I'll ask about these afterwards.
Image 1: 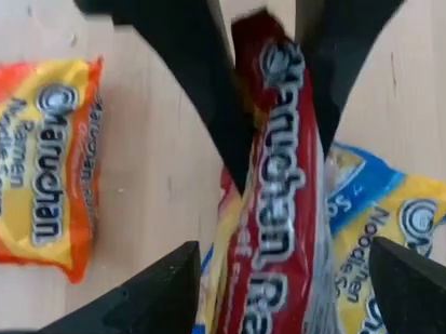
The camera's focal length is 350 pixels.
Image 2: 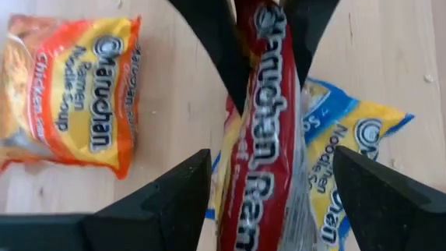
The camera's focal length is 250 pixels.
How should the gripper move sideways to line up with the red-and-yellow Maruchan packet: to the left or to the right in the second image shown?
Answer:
left
